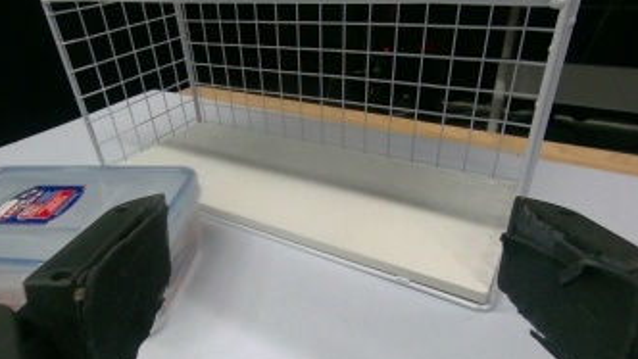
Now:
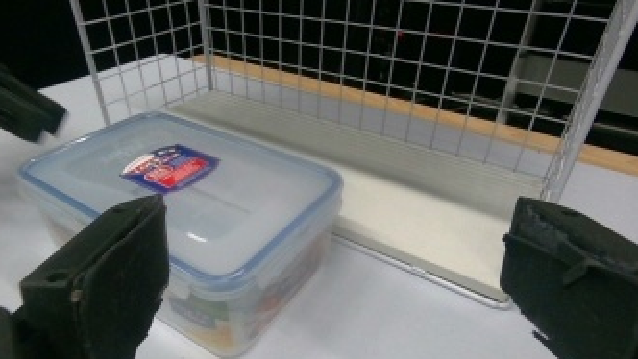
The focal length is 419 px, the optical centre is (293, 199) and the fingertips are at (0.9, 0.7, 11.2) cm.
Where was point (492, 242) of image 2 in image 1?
[474, 248]
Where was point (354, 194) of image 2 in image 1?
[339, 212]
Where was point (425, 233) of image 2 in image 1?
[407, 243]
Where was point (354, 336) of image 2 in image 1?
[340, 346]
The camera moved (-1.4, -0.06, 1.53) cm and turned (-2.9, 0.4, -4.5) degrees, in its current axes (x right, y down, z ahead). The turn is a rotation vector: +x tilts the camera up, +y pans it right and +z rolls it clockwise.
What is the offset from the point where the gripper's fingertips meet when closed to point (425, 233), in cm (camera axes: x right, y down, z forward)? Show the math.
Same point in image 1: (407, 243)
Lens distortion: small
With the camera's turn undone = (407, 243) rotated by (2.9, -0.4, 4.5) degrees = (400, 230)
Shift in x = 400 - 425 = -25 px
Pixels from centre = 400 - 293 = 107 px
Depth = (focal length × move right - pixels from centre × move ahead) / shift = (419 × (-1.4) - 107 × 1.53) / (-25) = (-586.6 - 163.71) / (-25) = -750.31 / (-25) = 30.0 cm
Right of the camera = (x - centre x) × depth / focal length = (425 - 293) × 30.0 / 419 = 9.5 cm
Down from the camera = (y - centre y) × depth / focal length = (233 - 199) × 30.0 / 419 = 2.4 cm
Offset = (right, down, depth) - fingertips = (9.5, 2.4, 30.0) - (0.9, 0.7, 11.2) = (8.6, 1.7, 18.8) cm
Between the fingers? no
